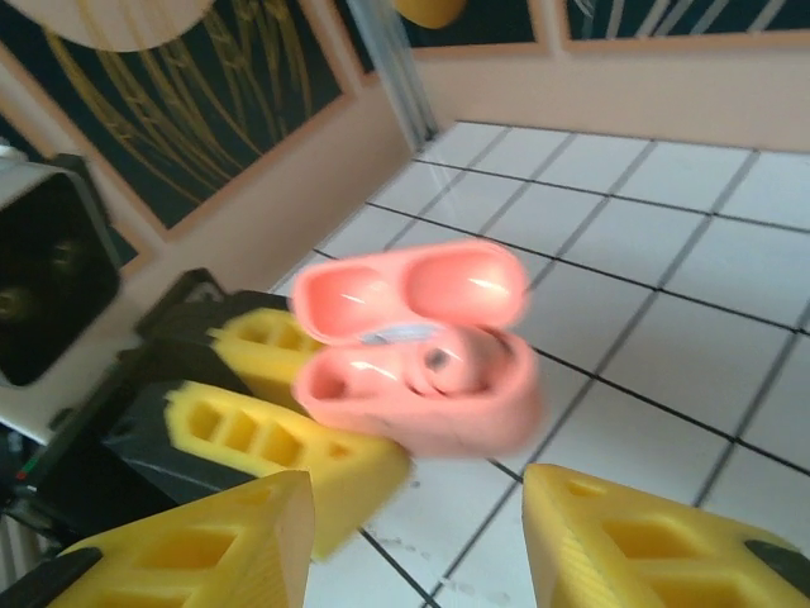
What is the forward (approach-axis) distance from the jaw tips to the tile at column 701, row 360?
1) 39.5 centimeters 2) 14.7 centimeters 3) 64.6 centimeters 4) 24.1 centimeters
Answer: 4) 24.1 centimeters
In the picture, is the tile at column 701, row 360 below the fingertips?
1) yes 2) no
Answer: 2) no
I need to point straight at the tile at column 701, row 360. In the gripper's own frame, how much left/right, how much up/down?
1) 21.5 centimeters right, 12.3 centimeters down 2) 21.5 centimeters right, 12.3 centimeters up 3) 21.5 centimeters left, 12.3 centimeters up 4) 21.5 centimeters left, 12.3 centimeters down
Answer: 1) 21.5 centimeters right, 12.3 centimeters down
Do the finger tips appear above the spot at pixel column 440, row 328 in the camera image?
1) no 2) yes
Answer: 1) no
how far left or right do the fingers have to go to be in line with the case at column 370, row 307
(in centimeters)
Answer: 1.1 centimeters left
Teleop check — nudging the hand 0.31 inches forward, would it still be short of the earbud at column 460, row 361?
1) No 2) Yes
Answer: 2) Yes
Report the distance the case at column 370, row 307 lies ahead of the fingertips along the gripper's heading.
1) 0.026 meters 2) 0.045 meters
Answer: 2) 0.045 meters
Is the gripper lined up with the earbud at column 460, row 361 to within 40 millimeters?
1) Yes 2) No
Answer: 1) Yes
